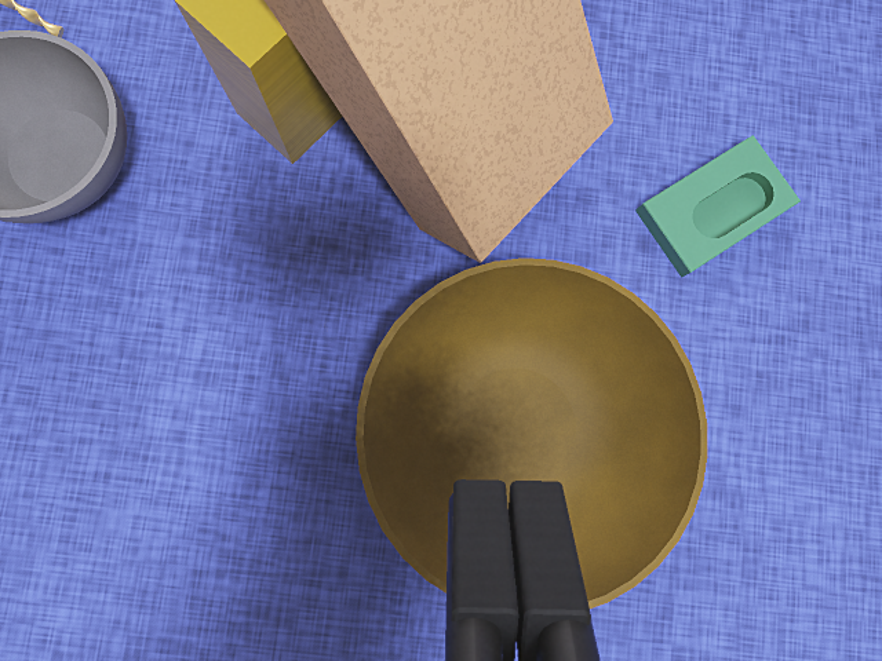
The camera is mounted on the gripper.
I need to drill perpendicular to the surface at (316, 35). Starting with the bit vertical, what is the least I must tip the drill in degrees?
90

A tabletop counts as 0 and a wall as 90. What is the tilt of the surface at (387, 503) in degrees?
69

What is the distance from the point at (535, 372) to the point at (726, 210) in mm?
131

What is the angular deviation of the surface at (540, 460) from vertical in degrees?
90

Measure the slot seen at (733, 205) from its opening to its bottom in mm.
7

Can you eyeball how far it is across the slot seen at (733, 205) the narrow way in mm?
21

